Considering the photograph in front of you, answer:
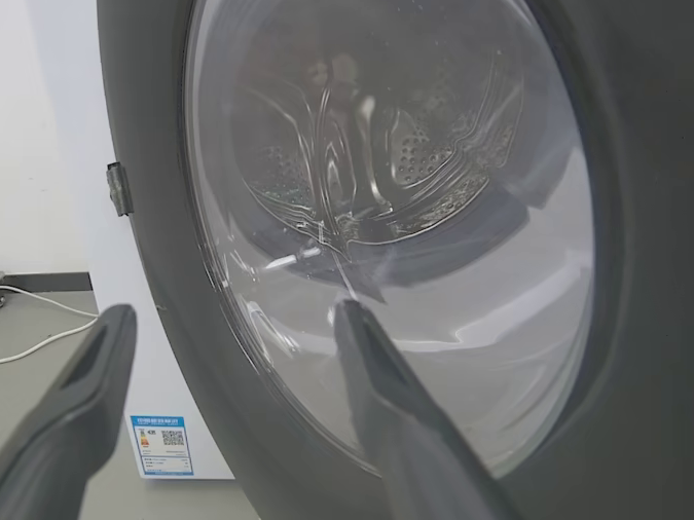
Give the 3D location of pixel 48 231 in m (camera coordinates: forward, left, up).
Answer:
(1.095, 0.699, 0.070)

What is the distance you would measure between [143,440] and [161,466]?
53 millimetres

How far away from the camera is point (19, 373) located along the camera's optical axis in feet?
2.88

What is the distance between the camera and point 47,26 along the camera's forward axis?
0.39 m

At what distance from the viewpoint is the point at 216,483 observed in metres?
0.68

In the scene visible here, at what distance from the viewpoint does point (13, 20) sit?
886 mm

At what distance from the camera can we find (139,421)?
0.59m

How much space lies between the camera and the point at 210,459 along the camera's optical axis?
0.63 meters

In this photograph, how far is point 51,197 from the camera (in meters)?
1.06

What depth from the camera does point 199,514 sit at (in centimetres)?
63.3

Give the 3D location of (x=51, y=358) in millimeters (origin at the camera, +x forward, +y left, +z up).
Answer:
(921, 588, -197)

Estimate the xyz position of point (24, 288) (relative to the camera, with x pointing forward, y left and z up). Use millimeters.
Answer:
(1148, 807, -69)

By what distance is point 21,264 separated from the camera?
112.5cm
